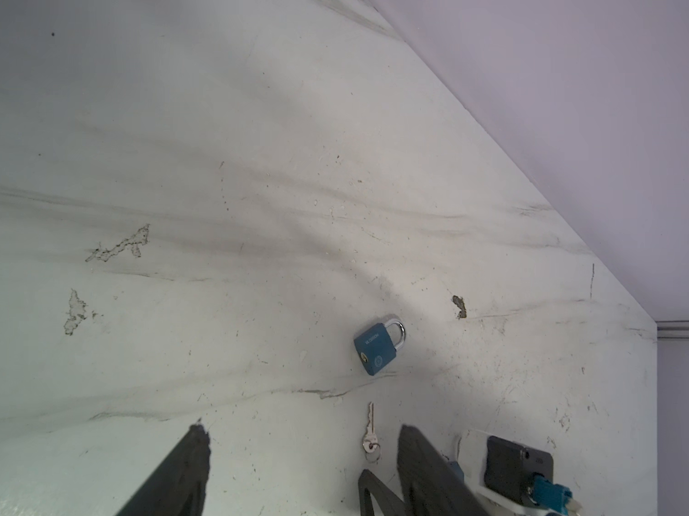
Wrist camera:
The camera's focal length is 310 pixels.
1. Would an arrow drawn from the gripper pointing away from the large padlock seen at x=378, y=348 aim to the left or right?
left
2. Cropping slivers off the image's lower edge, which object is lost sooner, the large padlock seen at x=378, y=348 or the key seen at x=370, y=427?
the key
